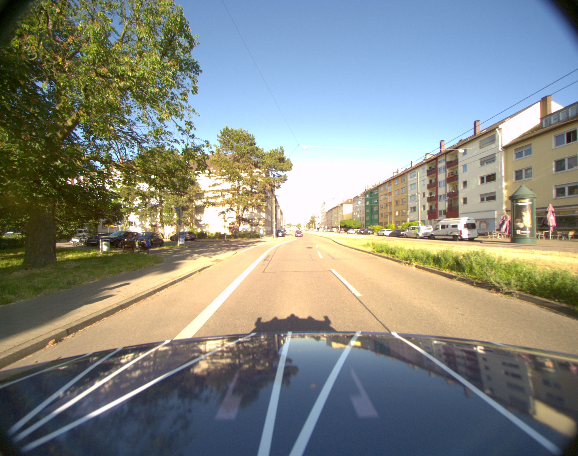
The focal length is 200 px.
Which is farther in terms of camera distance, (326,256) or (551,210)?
(551,210)

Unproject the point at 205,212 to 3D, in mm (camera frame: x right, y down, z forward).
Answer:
(-19646, -4212, 46801)

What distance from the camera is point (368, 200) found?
76801 mm

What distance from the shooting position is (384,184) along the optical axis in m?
62.7

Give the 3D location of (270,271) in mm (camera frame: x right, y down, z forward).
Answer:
(-806, 1652, 8234)

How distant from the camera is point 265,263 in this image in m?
9.83

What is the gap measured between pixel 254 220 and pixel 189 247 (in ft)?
87.4

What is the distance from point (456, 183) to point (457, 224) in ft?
62.0

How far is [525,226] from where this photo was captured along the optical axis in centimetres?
1794

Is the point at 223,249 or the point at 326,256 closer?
the point at 326,256

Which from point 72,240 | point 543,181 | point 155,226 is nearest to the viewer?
point 72,240

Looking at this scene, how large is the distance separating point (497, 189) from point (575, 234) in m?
9.70

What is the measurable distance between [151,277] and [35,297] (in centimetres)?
249

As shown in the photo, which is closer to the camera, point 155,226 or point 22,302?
point 22,302

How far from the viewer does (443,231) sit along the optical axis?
26533 mm

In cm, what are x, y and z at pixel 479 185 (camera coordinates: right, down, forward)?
(2931, -691, 3136)

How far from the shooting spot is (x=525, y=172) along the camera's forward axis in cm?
2604

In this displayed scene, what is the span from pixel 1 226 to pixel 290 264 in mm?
18481

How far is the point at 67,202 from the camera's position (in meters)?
11.1

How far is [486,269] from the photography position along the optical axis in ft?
17.6

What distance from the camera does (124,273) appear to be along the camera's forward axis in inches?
280

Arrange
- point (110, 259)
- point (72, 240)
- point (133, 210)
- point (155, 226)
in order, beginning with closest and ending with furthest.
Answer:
point (110, 259), point (72, 240), point (133, 210), point (155, 226)

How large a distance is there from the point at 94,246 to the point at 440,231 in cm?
4046
